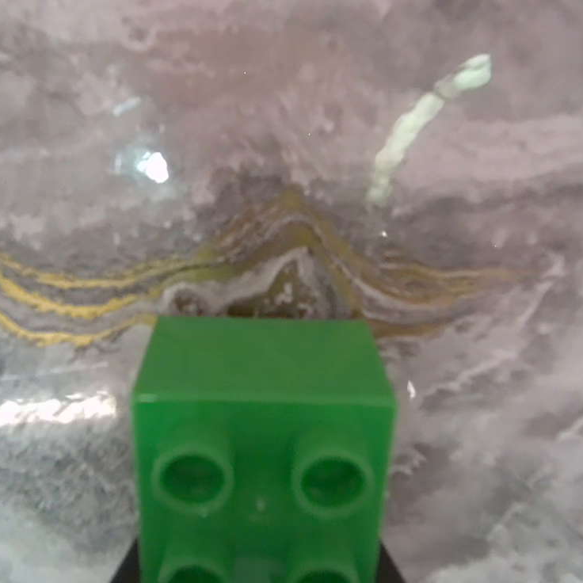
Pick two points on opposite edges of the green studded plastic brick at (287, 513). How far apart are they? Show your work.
Physical size ≈ 3.1 cm
Opposite edges: (140, 509), (381, 516)
Size in pixels = √((381 - 140)² + (516 - 509)²) = 241 px
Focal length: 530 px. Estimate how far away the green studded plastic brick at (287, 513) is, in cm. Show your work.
Distance = focal length × physical size / size in pixels = 530 × 3.1 / 241 = 6.8 cm
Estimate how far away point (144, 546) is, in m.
0.070
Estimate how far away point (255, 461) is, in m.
0.066
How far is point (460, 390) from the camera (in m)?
0.086
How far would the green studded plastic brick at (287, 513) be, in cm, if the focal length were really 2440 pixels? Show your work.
Distance = focal length × physical size / size in pixels = 2440 × 3.1 / 241 = 31.4 cm
